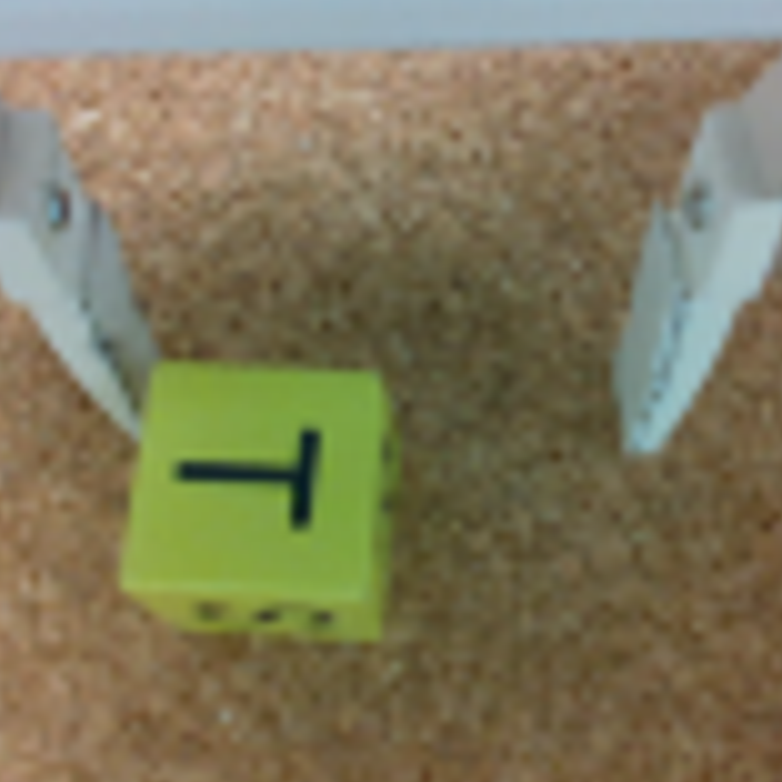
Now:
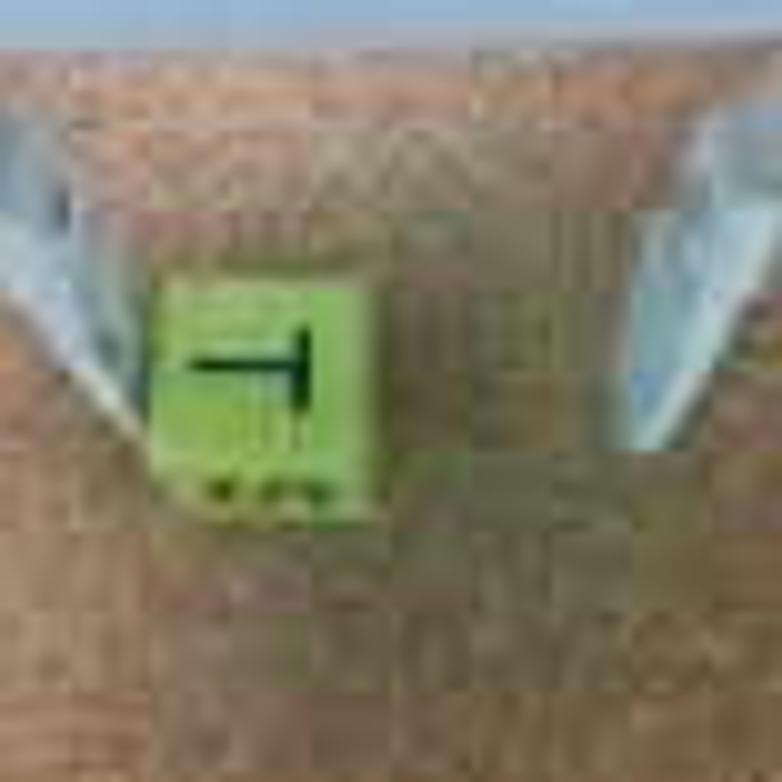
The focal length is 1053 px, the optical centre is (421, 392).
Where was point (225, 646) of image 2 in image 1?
out of view
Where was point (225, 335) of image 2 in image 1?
[219, 436]
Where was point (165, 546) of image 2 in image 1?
[146, 662]
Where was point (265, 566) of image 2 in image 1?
[259, 690]
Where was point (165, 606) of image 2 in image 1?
[143, 734]
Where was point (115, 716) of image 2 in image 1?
out of view
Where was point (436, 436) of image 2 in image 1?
[458, 542]
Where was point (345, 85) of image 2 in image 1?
[370, 138]
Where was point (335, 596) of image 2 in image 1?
[337, 729]
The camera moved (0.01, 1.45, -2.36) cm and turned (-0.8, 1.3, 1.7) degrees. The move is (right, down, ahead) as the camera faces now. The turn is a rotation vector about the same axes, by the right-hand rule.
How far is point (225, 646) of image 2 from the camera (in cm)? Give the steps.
Match in image 1: out of view, so can't triangulate
Depth ≈ 18.9 cm
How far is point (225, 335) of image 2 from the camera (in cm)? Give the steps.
Match in image 1: (219, 436)
Lens distortion: small
Corrected for the turn = (219, 436) rotated by (0.8, -1.3, -1.7) degrees = (195, 428)
Parallax in y = 428 - 335 = 93 px
Pixels from centre = 428 - 392 = 36 px
Depth = (focal length * move down - pixels from centre * move ahead) / parallax = (1053 * 1.45 - 36 * (-2.36)) / 93 = (1526.85 - (-84.96)) / 93 = 1611.81 / 93 = 17.3 cm
